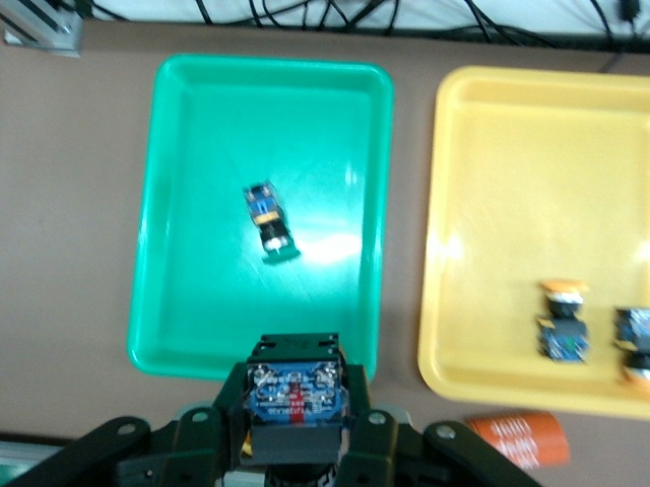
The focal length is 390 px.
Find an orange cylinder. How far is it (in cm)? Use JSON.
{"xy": [531, 438], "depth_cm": 36.6}
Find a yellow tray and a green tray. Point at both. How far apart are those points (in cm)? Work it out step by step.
Yellow tray: at (540, 177), depth ≈ 41.5 cm
Green tray: at (240, 122), depth ≈ 43.1 cm
Gap in the image plane ≈ 32.9 cm
Depth gap = 43.1 − 41.5 = 1.6 cm
Total distance = √(gap in the image plane² + depth gap²) = √(32.9² + 1.6²) = 32.9 cm
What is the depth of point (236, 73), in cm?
41.8
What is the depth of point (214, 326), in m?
0.419
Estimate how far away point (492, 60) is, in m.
0.423
